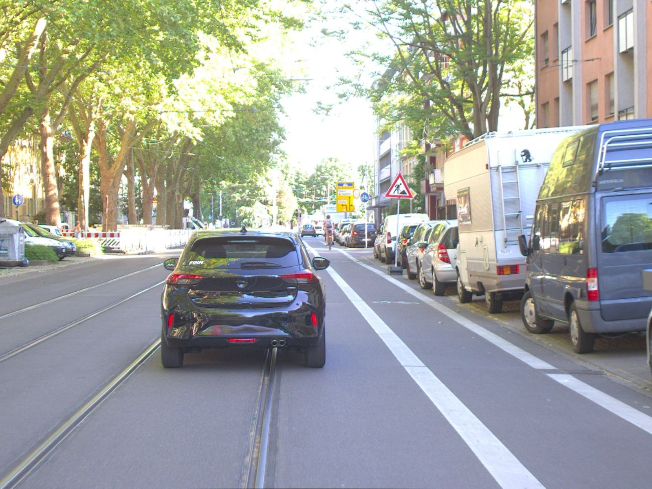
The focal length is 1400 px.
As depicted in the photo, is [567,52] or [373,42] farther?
[373,42]

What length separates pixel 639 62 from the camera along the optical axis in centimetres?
4309

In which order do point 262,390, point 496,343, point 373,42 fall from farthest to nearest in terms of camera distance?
point 373,42 > point 496,343 > point 262,390

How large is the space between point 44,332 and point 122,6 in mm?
29743

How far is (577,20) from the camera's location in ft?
170

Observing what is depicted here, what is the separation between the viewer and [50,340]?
18.5 m

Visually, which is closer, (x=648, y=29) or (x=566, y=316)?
(x=566, y=316)

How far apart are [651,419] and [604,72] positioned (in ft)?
125

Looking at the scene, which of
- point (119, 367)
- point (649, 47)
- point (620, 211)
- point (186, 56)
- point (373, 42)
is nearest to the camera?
point (119, 367)

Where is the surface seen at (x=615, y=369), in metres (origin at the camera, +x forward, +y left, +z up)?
(15.25, -3.15, -1.35)

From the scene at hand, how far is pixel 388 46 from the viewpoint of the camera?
64.7 m

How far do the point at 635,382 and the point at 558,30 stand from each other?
1729 inches

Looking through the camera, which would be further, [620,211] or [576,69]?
[576,69]

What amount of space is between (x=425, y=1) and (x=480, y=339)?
38.3 m

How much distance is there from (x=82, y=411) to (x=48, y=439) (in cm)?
136

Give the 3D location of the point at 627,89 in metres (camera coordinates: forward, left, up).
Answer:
(43.35, -9.32, 4.77)

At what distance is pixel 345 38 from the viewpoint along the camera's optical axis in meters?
62.4

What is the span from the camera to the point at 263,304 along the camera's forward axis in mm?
13544

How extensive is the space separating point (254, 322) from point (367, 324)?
7290mm

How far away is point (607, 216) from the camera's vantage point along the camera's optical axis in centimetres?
1600

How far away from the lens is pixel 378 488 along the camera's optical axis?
26.4 ft

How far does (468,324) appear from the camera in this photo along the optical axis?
21014mm

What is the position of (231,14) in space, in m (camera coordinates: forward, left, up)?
(60.94, 4.12, 9.98)
